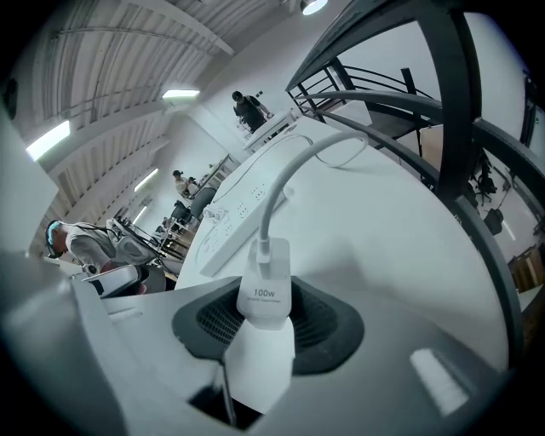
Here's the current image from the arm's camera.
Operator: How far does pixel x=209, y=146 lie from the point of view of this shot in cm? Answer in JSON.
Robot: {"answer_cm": 338.7}
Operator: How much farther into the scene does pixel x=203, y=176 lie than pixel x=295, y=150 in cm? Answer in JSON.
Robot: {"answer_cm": 365.2}
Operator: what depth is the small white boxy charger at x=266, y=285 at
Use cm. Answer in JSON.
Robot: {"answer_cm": 7.8}
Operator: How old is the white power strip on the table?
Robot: I can't tell its age from the photo.
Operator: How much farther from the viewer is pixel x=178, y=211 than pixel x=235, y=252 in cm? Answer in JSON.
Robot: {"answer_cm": 328.0}
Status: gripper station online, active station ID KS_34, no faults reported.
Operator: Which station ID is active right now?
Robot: KS_34
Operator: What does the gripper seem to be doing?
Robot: Handling a white plug on a cable
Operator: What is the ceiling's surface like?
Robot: It has a ribbed, corrugated look with long parallel lines.
